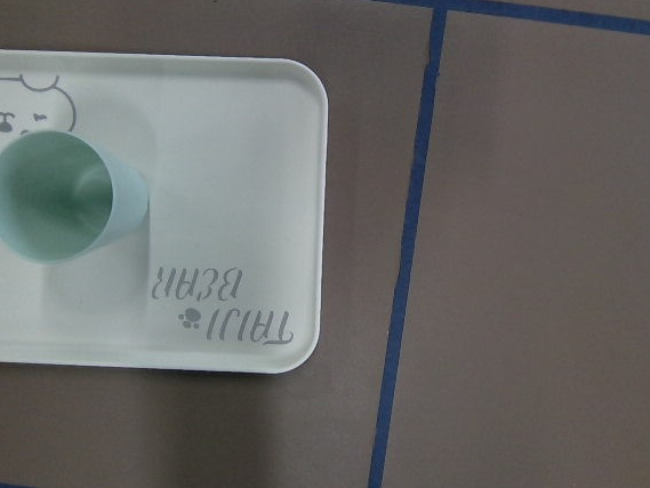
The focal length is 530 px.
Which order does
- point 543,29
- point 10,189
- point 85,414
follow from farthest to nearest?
point 85,414 > point 543,29 > point 10,189

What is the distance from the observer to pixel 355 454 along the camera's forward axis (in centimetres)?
39.2

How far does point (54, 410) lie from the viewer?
396 mm

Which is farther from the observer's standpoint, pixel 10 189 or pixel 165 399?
pixel 165 399

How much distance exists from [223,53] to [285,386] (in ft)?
0.807

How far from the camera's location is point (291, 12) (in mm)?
375

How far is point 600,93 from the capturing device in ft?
1.224

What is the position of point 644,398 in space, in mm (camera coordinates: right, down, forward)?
(235, 113, 385)

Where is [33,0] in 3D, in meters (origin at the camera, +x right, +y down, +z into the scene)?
(-0.209, -0.175, 0.379)

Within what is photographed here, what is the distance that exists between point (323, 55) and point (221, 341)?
0.719 feet

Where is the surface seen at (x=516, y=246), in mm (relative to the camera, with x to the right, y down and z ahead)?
(139, 2, 381)

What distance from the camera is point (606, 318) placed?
383 mm

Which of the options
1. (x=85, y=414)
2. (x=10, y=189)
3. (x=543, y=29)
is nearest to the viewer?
(x=10, y=189)

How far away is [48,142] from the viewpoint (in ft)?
1.057

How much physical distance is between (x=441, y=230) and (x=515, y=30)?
0.151 metres

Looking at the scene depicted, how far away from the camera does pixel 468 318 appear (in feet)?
1.263

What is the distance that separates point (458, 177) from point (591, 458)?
9.06 inches

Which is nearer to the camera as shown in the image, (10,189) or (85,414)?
(10,189)

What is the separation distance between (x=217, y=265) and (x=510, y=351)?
0.222 metres

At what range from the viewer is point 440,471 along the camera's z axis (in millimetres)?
392

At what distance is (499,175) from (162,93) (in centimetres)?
24.9

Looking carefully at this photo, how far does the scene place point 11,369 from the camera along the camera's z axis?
1.295 feet
